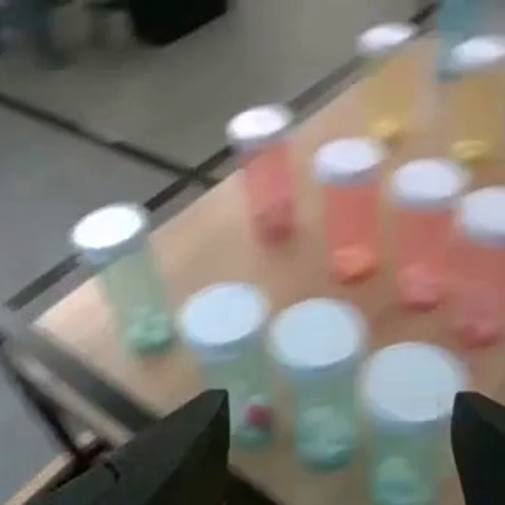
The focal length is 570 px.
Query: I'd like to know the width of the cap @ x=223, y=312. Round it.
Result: 3 cm
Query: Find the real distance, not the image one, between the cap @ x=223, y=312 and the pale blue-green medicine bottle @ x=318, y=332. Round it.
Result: 3 cm
